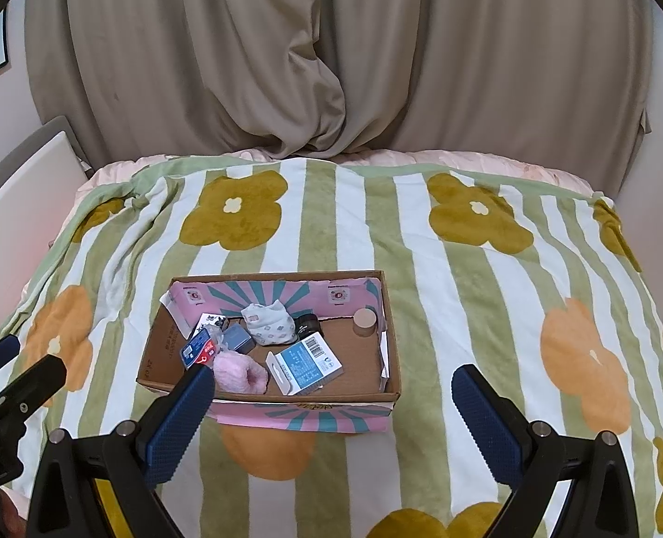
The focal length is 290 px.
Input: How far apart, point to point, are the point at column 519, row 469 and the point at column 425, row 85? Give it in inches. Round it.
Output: 34
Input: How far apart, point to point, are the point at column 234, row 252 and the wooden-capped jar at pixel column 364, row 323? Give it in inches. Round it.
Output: 11
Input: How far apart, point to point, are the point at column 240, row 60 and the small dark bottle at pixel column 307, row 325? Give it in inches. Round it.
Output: 28
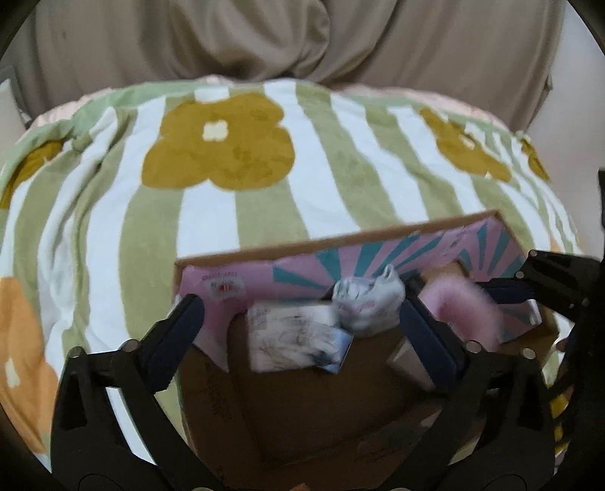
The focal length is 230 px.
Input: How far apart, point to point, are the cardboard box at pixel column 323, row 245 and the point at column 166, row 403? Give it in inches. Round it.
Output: 8
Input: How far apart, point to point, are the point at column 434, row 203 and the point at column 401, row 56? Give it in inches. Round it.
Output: 23
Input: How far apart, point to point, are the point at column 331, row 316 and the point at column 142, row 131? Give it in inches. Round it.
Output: 17
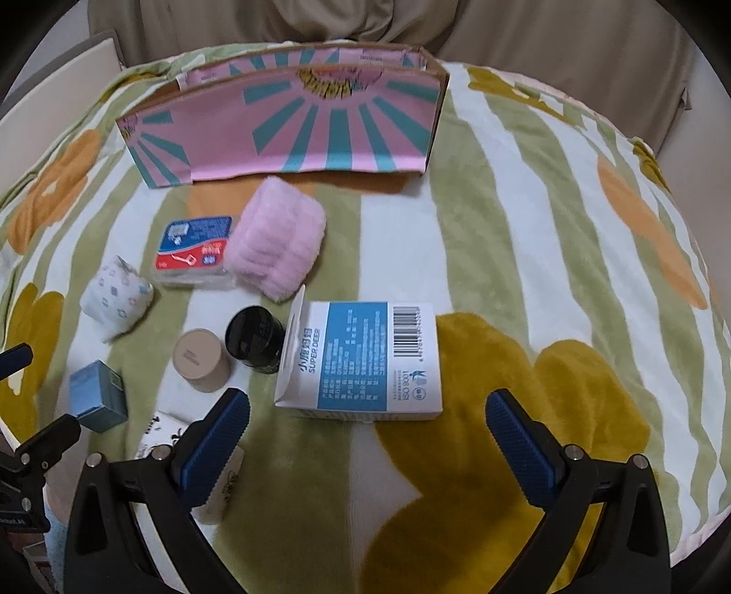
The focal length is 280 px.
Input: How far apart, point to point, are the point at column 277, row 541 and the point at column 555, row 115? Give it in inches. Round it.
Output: 28
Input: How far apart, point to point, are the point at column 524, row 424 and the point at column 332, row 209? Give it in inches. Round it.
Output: 8
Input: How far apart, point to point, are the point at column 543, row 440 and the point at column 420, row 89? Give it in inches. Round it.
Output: 9
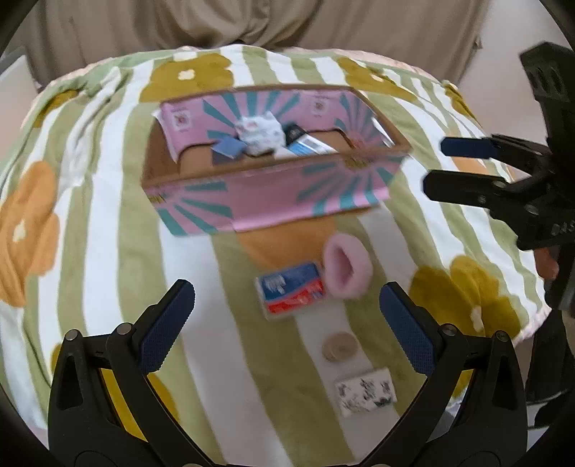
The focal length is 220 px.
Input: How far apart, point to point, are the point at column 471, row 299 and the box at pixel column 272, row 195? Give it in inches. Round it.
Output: 13
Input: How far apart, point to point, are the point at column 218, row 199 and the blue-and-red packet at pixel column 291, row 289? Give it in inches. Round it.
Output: 5
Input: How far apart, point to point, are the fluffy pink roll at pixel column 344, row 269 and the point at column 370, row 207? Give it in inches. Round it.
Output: 5
